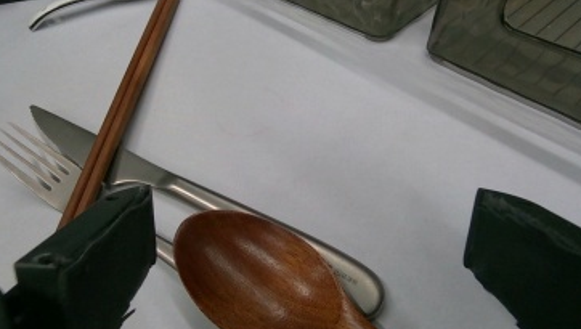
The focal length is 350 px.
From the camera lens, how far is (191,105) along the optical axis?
208 millimetres

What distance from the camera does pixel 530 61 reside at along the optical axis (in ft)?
0.553

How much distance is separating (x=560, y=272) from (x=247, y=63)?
19.9cm

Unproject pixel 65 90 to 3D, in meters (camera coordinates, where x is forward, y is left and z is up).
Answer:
(0.234, 0.156, 0.051)

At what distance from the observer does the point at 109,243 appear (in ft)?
0.211

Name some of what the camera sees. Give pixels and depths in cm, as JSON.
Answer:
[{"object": "steel knife", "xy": [143, 174], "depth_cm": 17.3}, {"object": "wooden spoon", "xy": [255, 276], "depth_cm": 12.1}, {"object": "fork", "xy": [24, 161], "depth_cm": 19.4}]

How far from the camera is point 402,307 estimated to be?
0.416 feet

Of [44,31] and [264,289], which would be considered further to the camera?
[44,31]

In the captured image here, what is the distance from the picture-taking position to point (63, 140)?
0.193 m

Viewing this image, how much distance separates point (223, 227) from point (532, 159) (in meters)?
0.139

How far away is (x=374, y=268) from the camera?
0.136 meters

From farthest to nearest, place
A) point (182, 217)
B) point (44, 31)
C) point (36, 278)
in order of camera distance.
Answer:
1. point (44, 31)
2. point (182, 217)
3. point (36, 278)

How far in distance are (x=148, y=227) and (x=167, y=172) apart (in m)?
0.097

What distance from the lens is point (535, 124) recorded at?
0.566 feet

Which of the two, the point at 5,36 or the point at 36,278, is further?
the point at 5,36

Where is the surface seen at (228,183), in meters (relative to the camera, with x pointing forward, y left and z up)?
(0.169, 0.030, -0.009)

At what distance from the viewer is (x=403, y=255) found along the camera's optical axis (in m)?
0.139

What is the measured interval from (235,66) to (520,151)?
165 millimetres
